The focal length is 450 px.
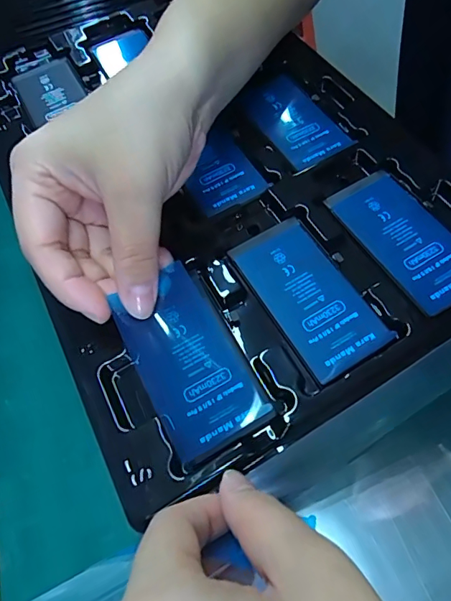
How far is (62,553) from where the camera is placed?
0.252m

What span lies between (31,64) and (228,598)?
1.159 ft

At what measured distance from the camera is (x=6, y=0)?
14.22 inches

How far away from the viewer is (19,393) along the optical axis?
0.293 m

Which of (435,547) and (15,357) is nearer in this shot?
(435,547)

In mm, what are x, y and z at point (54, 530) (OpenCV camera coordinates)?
(-91, 122, 259)

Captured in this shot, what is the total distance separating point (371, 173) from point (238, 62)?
0.100 meters

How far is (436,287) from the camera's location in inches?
8.67

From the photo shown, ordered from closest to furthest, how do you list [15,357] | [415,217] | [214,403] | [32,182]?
1. [32,182]
2. [214,403]
3. [415,217]
4. [15,357]

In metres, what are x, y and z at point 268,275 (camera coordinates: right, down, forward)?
(0.023, -0.014, 0.233)

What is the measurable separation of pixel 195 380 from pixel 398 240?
128 millimetres

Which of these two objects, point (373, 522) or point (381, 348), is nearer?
point (381, 348)

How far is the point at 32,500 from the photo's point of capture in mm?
267

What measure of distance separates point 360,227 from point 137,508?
6.73 inches

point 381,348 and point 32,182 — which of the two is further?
point 381,348

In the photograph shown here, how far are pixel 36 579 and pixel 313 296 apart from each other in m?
0.201

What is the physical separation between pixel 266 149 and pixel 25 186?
0.473ft

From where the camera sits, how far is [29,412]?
289mm

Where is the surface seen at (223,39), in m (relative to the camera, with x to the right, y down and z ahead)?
(-0.001, -0.137, 0.221)

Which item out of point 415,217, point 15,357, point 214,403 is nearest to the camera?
point 214,403

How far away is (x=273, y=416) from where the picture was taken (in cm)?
20.2

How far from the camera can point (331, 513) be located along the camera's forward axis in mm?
251

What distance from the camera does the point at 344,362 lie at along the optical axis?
0.686 ft
